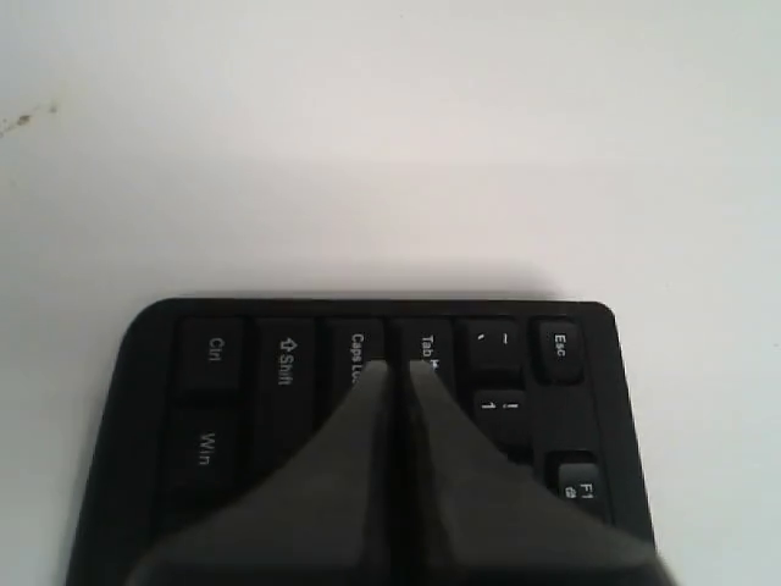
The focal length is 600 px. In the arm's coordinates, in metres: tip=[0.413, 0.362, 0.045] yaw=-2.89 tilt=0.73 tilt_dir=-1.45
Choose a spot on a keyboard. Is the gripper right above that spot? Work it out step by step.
Keyboard: pixel (226, 385)
Where the gripper would land: (367, 457)
Gap right in the picture ≈ -0.039 m
Gap up in the picture ≈ 0.015 m
Picture right, in the arm's axes = (cos(yaw), sin(yaw)) = (cos(-2.89), sin(-2.89)) = (-0.969, -0.249)
Picture up, in the arm's axes = (-sin(yaw), cos(yaw)) = (0.249, -0.969)
Move = gap right · picture right + gap up · picture up = -0.039 · (-0.969, -0.249) + 0.015 · (0.249, -0.969) = (0.042, -0.005) m
New position = tip + move = (0.413, 0.362) + (0.042, -0.005) = (0.455, 0.357) m
Distance to move = √(0.042² + (-0.005)²) = 0.042 m
Lined up (within 0.02 m)? 0.042 ≥ 0.02, so no
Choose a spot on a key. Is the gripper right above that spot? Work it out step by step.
Key: pixel (210, 342)
Where the gripper would land: (367, 457)
Gap right in the picture ≈ -0.045 m
Gap up in the picture ≈ 0.027 m
Picture right, in the arm's axes = (cos(yaw), sin(yaw)) = (cos(-2.89), sin(-2.89)) = (-0.969, -0.249)
Picture up, in the arm's axes = (-sin(yaw), cos(yaw)) = (0.249, -0.969)
Move = gap right · picture right + gap up · picture up = -0.045 · (-0.969, -0.249) + 0.027 · (0.249, -0.969) = (0.050, -0.015) m
New position = tip + move = (0.413, 0.362) + (0.050, -0.015) = (0.463, 0.347) m
Distance to move = √(0.050² + (-0.015)²) = 0.052 m
Lined up (within 0.02 m)? 0.052 ≥ 0.02, so no
